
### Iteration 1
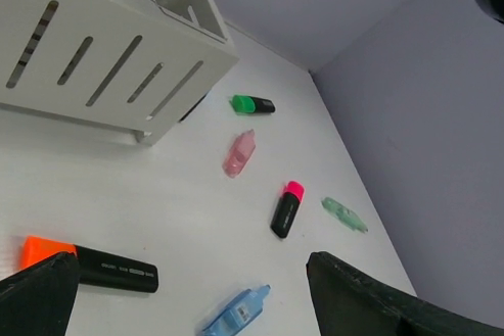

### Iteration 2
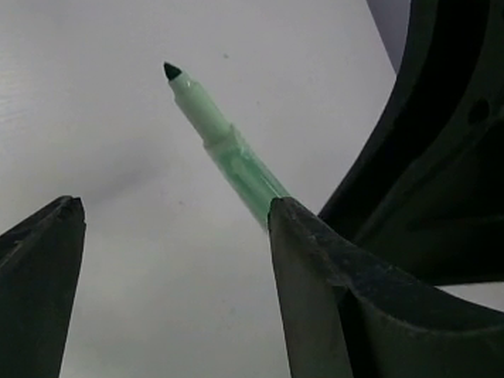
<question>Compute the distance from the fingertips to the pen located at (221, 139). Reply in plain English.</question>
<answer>I estimate 4.5 cm.</answer>

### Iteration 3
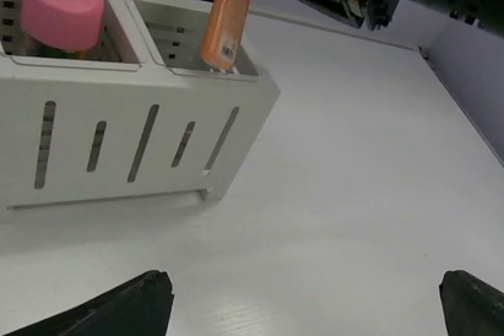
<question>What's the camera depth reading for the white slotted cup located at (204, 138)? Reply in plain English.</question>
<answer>Estimated at 36.0 cm.</answer>
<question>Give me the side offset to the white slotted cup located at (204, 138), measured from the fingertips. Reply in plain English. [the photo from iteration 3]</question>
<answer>Close to 8.3 cm left.</answer>
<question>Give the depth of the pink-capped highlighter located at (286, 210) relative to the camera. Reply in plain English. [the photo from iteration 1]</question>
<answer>Depth: 50.9 cm.</answer>
